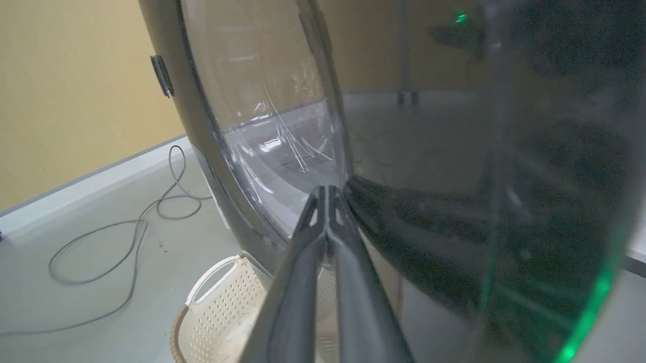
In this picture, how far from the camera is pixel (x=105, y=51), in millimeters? It's about 761mm away.
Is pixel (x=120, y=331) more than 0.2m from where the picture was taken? yep
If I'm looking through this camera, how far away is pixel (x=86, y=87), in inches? 29.9in, roughly.
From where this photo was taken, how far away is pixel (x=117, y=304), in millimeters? I'd say 576mm.
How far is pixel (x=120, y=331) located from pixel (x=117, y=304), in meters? Roughly 0.075m in a straight line.
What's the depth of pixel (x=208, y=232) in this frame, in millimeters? Its depth is about 742mm.
